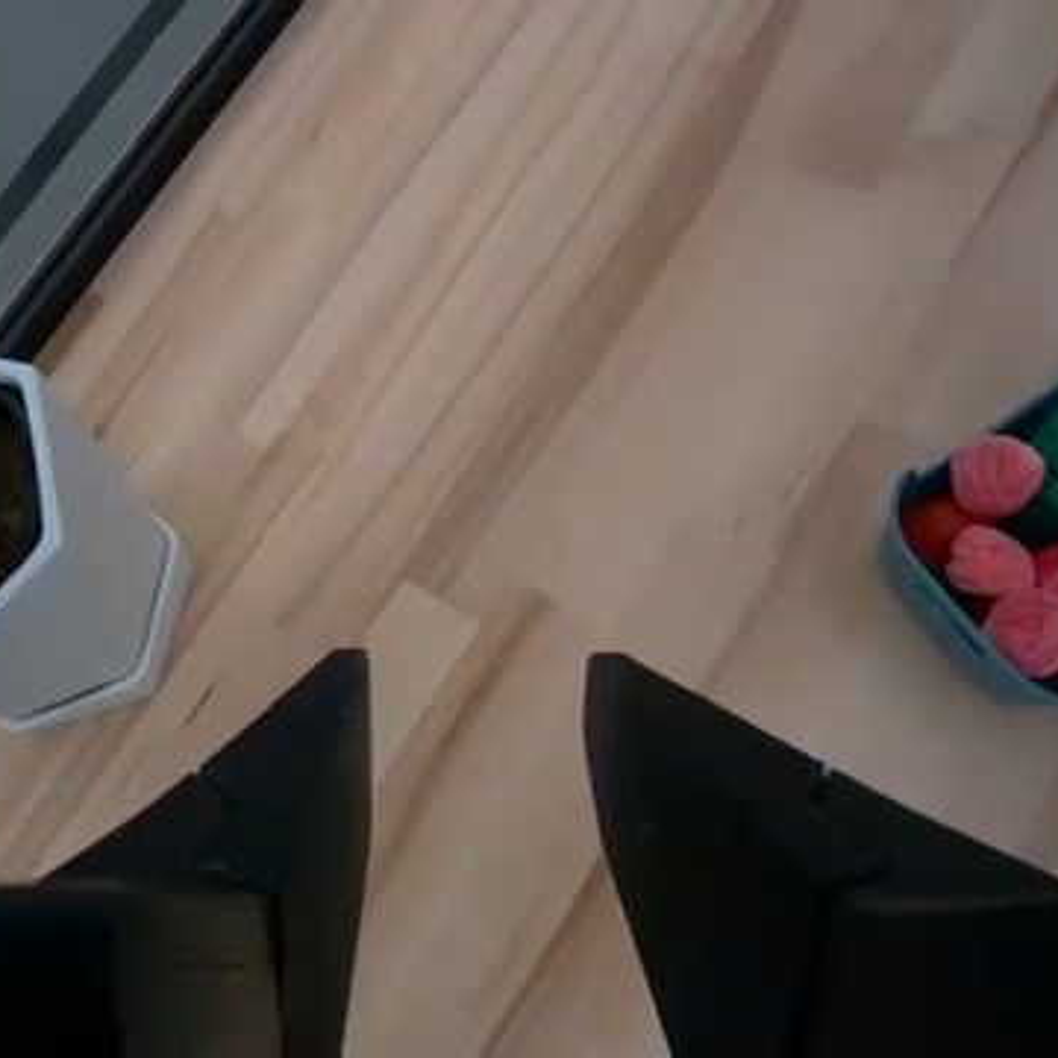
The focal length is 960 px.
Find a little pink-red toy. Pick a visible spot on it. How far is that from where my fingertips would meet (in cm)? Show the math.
Where the fingertips would meet: at (480, 704), depth: about 11.0 cm
Little pink-red toy: at (994, 465), depth: about 34.8 cm
Ahead = object depth - fingertip depth = 34.8 - 11.0 = 23.8 cm
Right of the fingertips: about 21.2 cm
Down from the fingertips: about -4.6 cm
Straight-line distance = sqrt(ahead^2 + right^2 + down^2) = sqrt(23.8^2 + 21.2^2 + (-4.6)^2) = 32.2 cm
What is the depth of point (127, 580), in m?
0.40
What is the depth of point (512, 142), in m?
0.50
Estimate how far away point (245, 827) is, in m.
0.07
